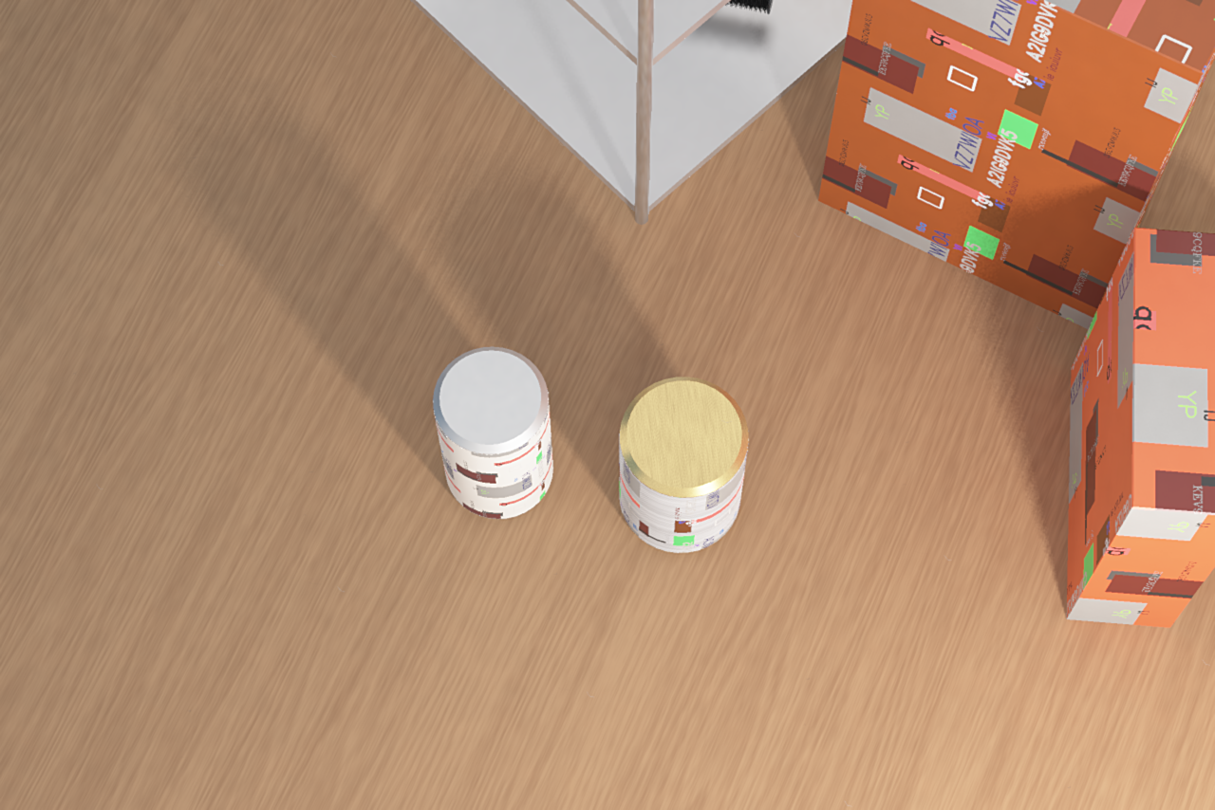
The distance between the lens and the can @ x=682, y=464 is one hundred forty-two centimetres.
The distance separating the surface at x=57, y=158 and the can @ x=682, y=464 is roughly forty-eight centimetres.
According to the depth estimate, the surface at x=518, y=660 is one hundred forty-nine centimetres from the camera.
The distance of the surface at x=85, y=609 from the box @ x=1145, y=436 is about sixty-four centimetres.
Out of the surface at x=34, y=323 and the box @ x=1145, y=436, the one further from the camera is the surface at x=34, y=323.
